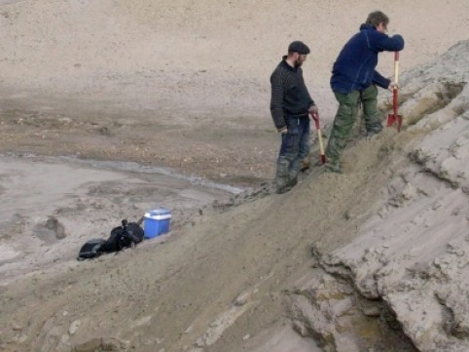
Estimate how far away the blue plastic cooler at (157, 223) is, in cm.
910.9
